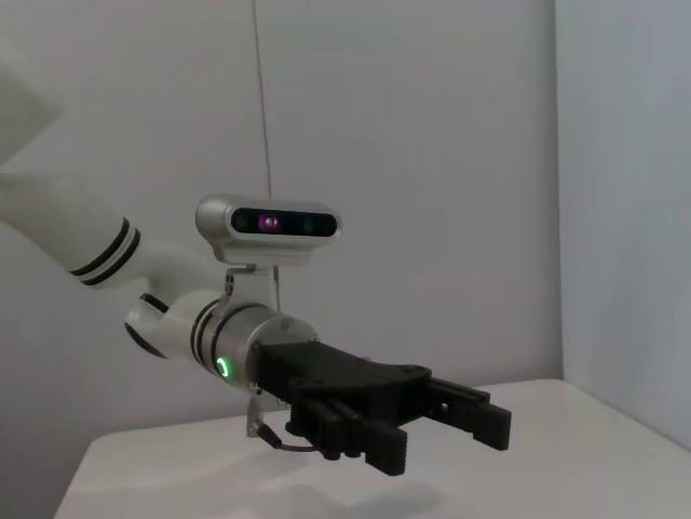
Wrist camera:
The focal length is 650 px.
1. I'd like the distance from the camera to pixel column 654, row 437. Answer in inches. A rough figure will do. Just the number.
27
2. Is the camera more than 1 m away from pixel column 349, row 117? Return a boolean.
False
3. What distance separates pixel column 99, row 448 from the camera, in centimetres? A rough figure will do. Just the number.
71
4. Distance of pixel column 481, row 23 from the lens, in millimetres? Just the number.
778
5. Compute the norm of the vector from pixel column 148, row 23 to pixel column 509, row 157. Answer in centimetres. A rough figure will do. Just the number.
45
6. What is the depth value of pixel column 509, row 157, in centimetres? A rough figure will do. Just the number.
82
